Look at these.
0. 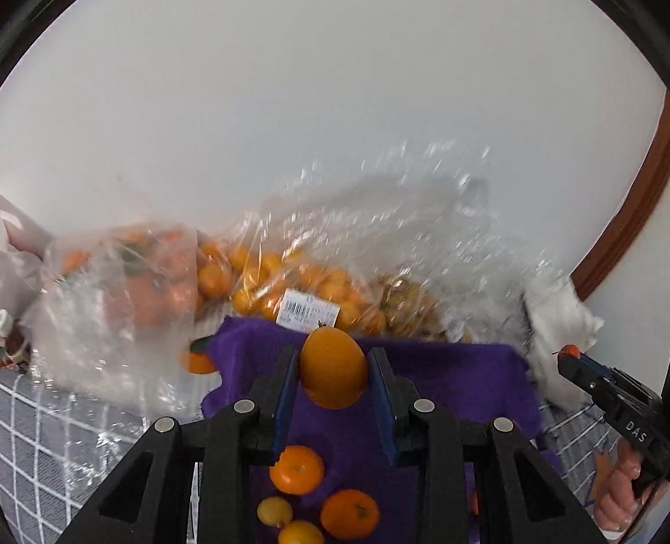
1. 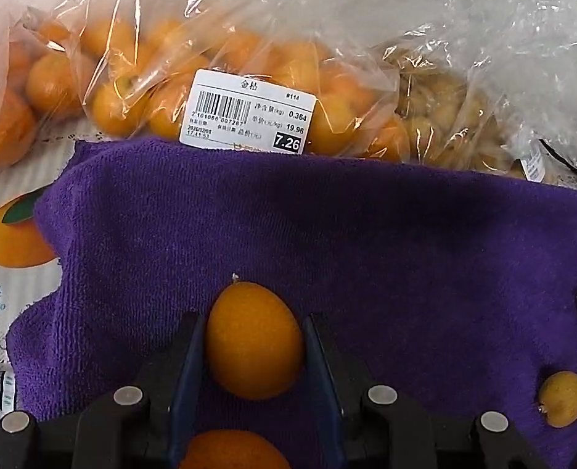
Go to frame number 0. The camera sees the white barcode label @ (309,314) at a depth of 260 mm.
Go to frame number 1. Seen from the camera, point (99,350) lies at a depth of 100 mm.
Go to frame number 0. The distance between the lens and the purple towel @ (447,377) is 266 mm.
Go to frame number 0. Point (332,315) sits 261 mm from the camera.
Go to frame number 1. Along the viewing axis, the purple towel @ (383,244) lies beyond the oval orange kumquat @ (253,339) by 59 mm.
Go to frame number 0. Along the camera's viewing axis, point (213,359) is 216 mm out.
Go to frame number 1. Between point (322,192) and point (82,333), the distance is 99 mm.
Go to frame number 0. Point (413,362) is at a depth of 258 mm.
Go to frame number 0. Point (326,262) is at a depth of 290 mm.
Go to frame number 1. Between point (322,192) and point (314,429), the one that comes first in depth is point (314,429).
